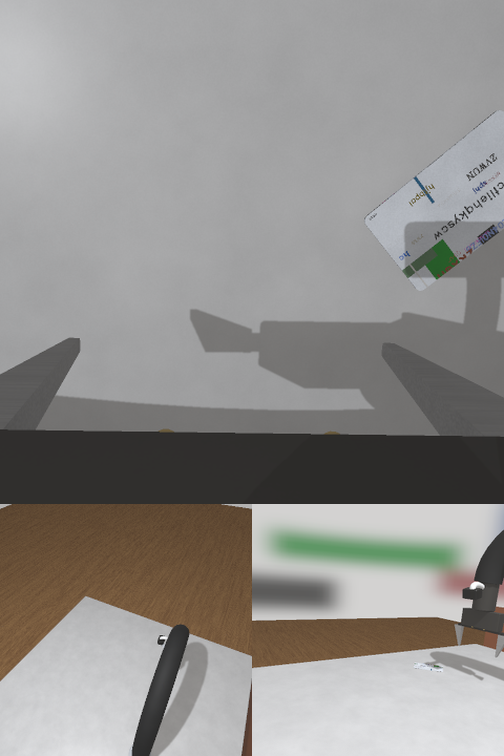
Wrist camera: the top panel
- How much left-right adjustment before the fingers are lined up with the card? Report lengths in centimeters. Number only. Use signs: + is right.
= 12.3
- How far ahead of your fingertips is the card, counting only the way the gripper faces? Report lengths in centimeters. Number only.
= 8.1
- Am I supposed to move up or down in my camera frame to point at the card?
= up
